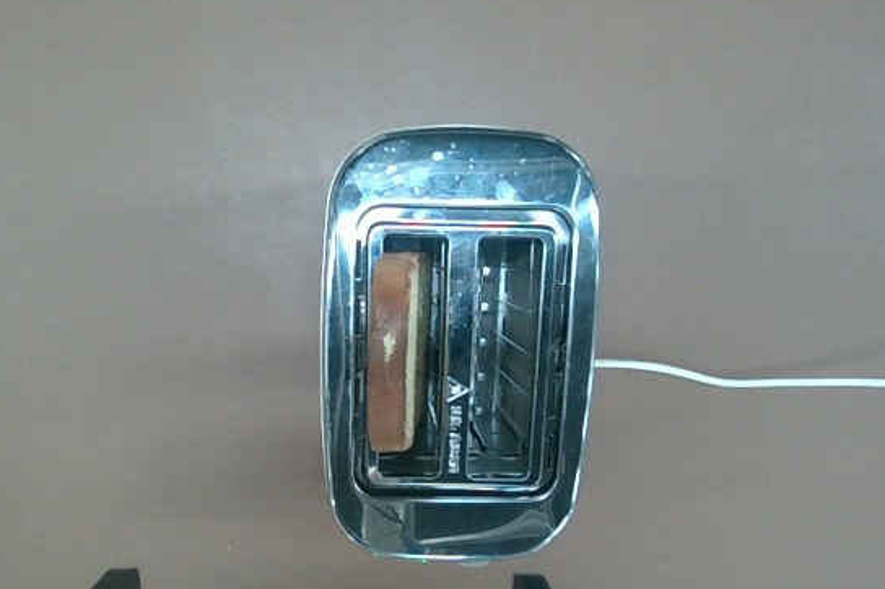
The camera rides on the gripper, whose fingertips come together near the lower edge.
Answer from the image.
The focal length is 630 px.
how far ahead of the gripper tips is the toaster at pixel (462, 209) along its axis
Around 18.7 cm forward.
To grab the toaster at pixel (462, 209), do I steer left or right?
Right, no doubt.
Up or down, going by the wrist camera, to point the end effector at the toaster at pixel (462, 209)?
Up, in the camera frame.
